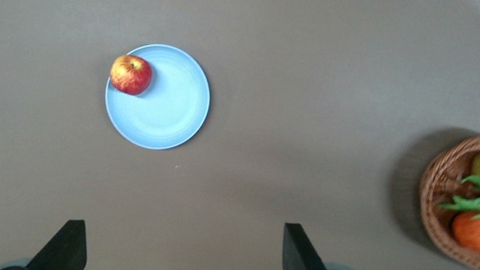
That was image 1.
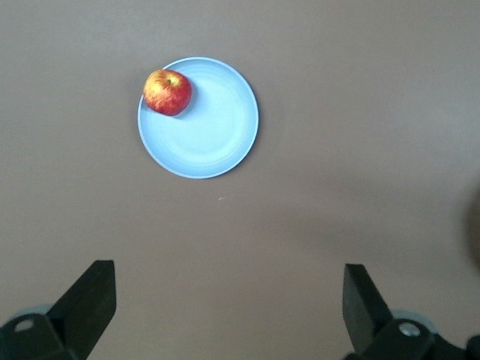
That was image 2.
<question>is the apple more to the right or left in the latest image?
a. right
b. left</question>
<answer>b</answer>
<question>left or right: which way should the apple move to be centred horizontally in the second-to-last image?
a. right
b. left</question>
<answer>a</answer>
